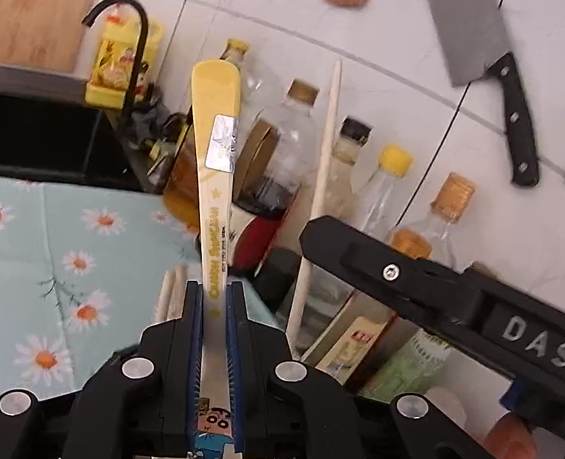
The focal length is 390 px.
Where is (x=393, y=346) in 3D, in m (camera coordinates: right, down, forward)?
(0.112, 0.115, 0.368)

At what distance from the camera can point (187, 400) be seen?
0.077 meters

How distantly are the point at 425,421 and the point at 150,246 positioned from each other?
1.519ft

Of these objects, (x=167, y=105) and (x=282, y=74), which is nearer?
(x=282, y=74)

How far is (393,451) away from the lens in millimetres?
70

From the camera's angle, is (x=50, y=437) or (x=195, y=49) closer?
(x=50, y=437)

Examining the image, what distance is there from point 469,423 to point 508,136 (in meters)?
0.278

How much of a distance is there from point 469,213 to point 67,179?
2.867ft

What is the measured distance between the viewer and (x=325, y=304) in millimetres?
423

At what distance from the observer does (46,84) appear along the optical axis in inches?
30.42

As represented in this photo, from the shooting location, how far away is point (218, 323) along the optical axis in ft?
0.386

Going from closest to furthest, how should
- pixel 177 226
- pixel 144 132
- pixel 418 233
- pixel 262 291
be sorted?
pixel 418 233 → pixel 262 291 → pixel 177 226 → pixel 144 132

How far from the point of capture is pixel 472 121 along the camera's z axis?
0.358 metres

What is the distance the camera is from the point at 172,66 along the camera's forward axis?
0.894 meters

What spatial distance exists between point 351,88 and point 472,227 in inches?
9.27

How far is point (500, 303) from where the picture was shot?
0.300ft

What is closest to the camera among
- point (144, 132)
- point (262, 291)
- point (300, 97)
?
point (300, 97)

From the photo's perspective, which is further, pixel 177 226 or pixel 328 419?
pixel 177 226

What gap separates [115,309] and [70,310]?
0.159 feet

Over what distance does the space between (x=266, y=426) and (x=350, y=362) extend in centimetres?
29.2

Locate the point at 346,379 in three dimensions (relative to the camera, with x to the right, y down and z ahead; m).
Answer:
(0.066, 0.145, 0.363)

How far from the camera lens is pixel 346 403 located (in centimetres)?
7.6

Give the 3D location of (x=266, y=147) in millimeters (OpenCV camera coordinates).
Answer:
(-18, -96, 455)
